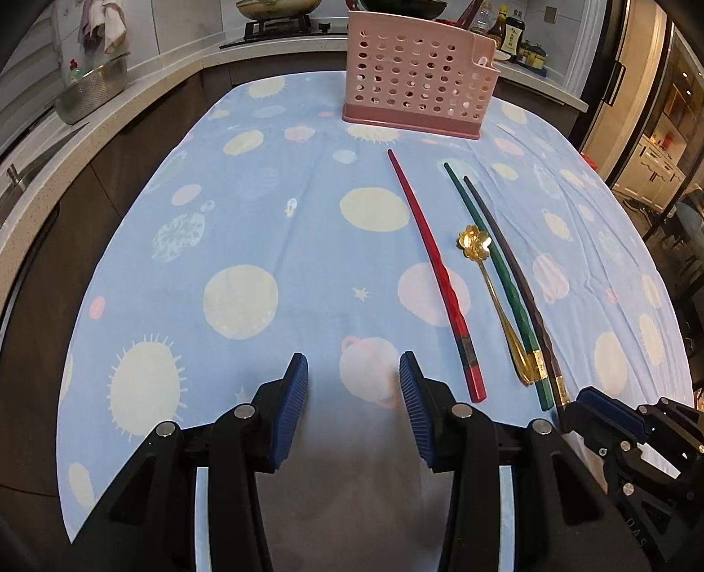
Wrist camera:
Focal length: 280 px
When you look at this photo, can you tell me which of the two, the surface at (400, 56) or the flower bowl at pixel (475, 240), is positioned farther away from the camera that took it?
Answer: surface at (400, 56)
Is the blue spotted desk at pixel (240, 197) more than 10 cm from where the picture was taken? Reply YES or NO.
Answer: YES
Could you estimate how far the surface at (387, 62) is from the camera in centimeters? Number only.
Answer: 23.0
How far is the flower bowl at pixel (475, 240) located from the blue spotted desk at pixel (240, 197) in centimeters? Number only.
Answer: 19.1
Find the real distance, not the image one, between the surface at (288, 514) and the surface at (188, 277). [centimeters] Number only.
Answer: 15.8
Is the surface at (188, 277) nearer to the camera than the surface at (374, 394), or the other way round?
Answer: surface at (374, 394)
